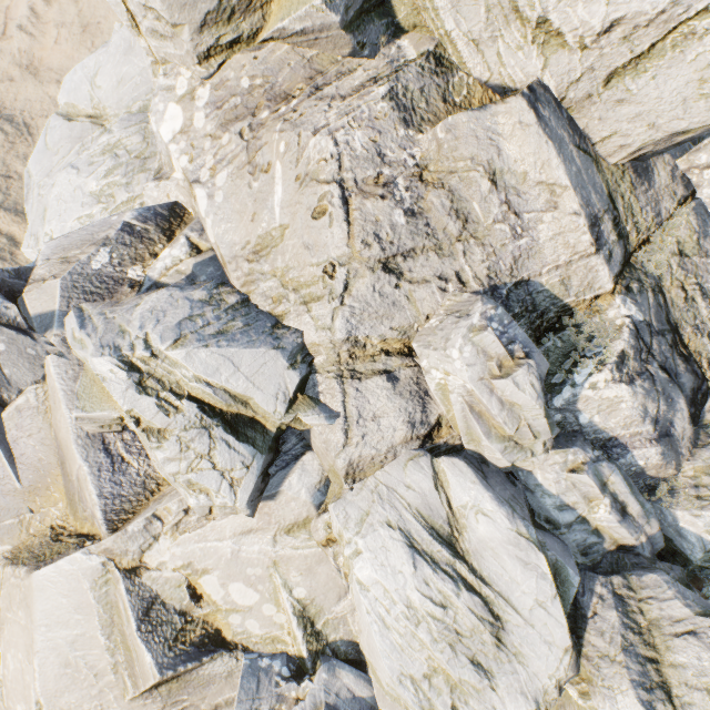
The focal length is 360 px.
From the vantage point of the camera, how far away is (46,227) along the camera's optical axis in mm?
14352

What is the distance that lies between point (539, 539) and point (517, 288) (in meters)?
6.13

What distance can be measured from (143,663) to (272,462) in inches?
238

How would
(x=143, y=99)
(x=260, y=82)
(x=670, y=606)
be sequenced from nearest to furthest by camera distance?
(x=670, y=606)
(x=260, y=82)
(x=143, y=99)

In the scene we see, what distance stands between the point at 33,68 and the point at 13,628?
33.1 meters

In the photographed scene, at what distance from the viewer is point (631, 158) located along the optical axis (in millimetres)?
9500

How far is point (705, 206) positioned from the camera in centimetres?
1016

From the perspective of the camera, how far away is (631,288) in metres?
9.44

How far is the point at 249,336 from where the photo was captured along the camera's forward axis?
28.6ft

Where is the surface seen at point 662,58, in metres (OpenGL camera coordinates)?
(6.84, 6.60, -7.89)

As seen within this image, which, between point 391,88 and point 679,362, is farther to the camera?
point 679,362

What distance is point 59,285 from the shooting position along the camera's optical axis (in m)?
9.78

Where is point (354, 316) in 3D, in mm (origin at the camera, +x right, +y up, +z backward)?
(-14, 954, -8852)

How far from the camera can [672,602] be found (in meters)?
7.59

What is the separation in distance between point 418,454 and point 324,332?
3.92m

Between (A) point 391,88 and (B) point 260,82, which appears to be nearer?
(A) point 391,88

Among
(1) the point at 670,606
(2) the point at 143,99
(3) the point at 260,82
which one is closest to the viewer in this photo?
(1) the point at 670,606

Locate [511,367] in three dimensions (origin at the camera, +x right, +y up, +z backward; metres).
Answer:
(3.48, -0.28, -7.87)

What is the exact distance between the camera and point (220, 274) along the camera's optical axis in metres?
9.89

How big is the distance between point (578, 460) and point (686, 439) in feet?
11.7

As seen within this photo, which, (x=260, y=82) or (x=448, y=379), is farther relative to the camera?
(x=260, y=82)

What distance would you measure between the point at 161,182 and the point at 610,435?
47.1 feet

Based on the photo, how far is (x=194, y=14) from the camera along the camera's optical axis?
8.66 metres
